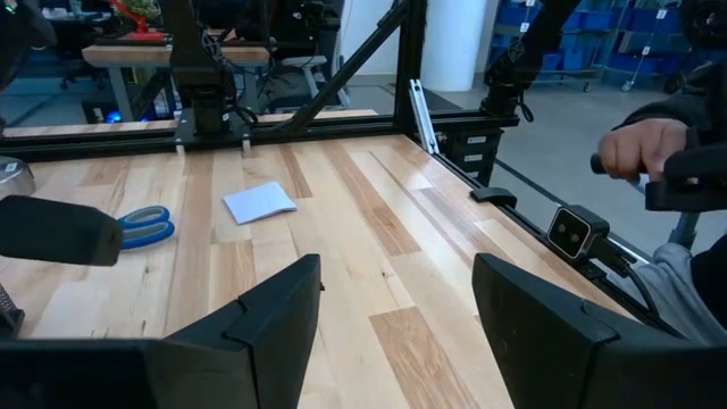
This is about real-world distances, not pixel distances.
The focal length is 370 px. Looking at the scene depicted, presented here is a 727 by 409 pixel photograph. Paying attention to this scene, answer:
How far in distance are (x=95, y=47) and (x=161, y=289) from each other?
1.897m

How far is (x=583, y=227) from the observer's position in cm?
37.8

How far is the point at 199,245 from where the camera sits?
400 mm

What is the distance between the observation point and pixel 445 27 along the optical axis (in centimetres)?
438.4

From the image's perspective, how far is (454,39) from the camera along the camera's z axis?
4435 millimetres

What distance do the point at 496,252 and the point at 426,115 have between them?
376mm

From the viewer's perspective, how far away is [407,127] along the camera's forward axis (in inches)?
29.71

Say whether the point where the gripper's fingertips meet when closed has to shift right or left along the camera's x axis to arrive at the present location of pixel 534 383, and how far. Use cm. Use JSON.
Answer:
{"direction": "right", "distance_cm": 2.5}

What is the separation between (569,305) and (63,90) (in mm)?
4866

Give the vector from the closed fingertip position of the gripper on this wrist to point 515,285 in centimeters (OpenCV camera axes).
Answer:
(2.3, -0.2, -2.8)

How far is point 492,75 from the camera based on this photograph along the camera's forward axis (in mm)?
801

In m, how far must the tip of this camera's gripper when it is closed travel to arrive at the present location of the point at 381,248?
0.303

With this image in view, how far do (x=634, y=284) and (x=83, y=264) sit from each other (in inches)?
17.45

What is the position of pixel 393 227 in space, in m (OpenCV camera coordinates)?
(0.034, 0.024, 0.451)

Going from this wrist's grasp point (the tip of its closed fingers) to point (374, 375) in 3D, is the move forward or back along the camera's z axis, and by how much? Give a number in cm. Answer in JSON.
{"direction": "forward", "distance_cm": 16.2}

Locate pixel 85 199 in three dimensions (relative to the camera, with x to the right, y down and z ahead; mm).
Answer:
(-365, -12, 474)

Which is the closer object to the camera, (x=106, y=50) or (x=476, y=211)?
(x=476, y=211)

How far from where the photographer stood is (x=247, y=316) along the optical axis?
0.068m

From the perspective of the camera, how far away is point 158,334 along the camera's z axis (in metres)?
0.295

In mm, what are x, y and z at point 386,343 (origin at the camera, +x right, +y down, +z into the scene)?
(17, 110, 298)

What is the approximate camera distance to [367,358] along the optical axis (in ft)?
0.937

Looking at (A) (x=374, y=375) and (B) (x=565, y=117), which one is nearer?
(A) (x=374, y=375)

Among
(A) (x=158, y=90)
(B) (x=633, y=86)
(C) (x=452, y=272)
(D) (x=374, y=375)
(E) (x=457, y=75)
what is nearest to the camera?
(D) (x=374, y=375)

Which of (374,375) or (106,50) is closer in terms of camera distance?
(374,375)

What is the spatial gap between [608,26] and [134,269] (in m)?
6.128

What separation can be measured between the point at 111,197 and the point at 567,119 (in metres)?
4.704

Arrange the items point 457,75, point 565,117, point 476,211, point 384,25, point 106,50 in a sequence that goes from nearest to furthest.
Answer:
point 476,211
point 384,25
point 106,50
point 565,117
point 457,75
